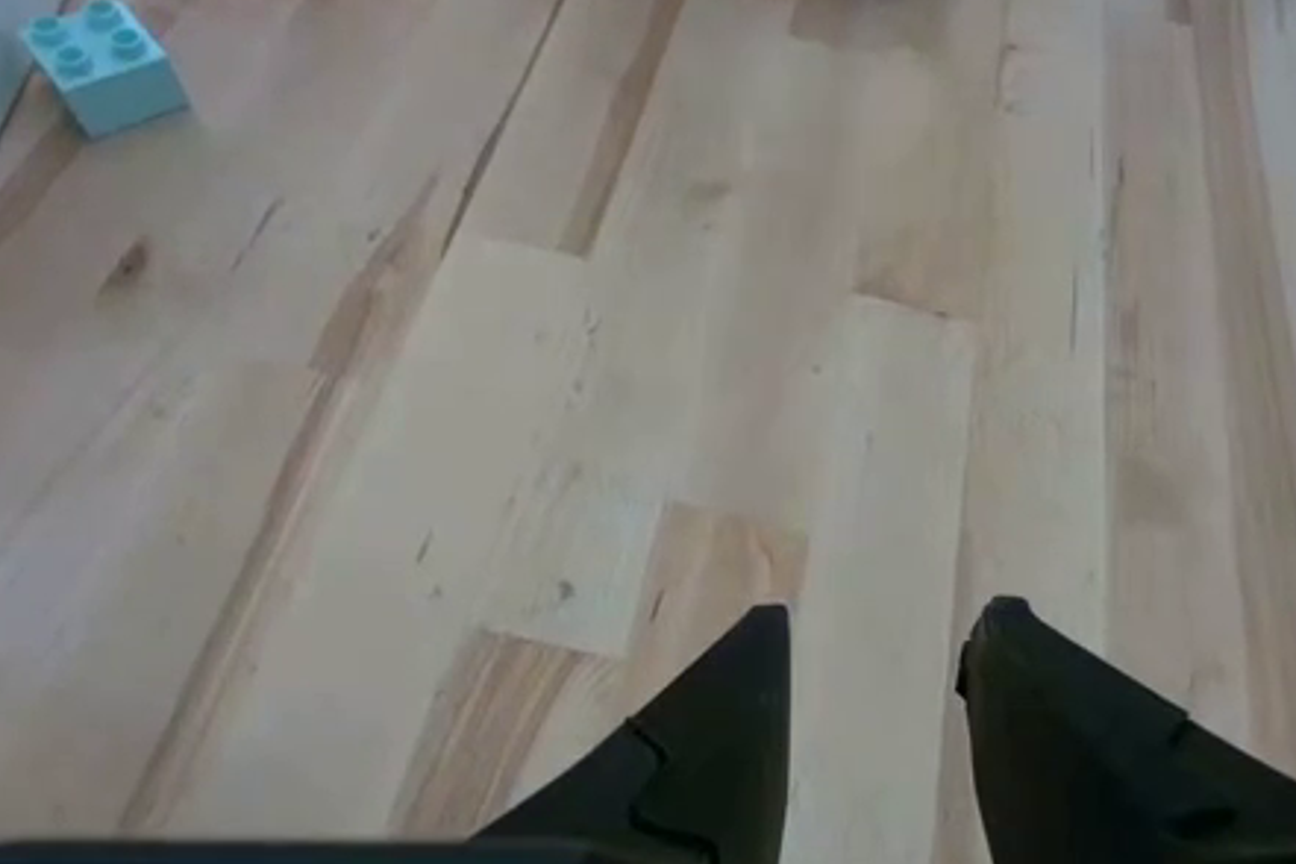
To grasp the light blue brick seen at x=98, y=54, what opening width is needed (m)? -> 0.032
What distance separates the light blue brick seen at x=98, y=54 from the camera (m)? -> 0.293
